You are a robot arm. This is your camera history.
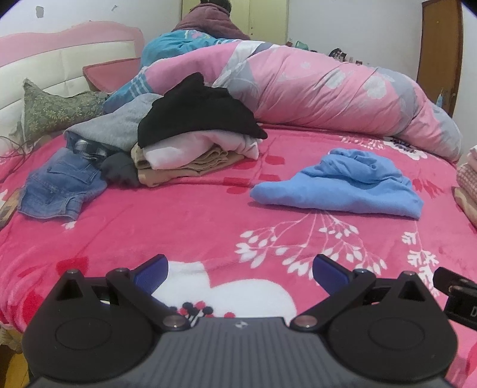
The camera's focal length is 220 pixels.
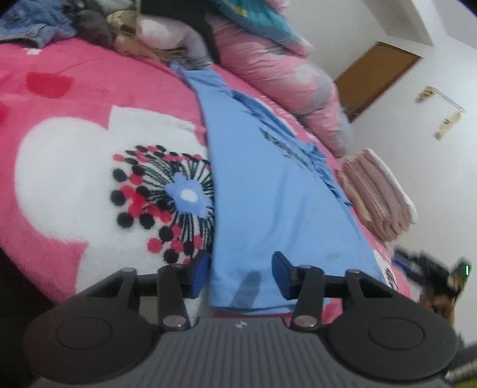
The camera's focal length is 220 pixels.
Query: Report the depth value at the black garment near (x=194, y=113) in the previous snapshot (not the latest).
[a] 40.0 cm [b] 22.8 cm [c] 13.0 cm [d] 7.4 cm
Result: [a]
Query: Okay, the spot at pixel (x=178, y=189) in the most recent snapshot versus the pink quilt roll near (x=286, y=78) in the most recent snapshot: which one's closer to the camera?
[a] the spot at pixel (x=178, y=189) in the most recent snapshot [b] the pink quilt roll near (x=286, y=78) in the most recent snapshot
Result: [a]
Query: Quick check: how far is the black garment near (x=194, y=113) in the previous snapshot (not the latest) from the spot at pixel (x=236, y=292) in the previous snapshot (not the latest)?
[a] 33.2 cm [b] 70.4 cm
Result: [a]
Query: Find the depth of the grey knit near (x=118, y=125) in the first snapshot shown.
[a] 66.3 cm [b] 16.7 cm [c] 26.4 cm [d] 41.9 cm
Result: [d]
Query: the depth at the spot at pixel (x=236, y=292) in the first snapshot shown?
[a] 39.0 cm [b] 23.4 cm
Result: [b]
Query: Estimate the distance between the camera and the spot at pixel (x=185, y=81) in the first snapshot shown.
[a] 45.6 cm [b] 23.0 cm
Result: [a]
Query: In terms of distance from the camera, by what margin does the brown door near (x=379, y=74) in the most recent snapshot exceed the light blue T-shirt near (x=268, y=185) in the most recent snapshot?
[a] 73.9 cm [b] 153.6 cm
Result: [b]
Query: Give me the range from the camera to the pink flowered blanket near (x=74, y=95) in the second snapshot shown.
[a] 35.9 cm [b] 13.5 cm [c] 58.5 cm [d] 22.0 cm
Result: [b]
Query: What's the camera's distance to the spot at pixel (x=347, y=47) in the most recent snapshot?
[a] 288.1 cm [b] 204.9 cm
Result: [b]
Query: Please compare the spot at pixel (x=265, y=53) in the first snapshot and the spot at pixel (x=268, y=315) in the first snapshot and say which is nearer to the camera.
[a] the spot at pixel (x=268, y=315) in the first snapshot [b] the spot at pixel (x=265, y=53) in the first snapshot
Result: [a]
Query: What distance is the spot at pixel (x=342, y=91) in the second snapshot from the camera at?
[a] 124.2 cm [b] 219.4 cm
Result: [b]
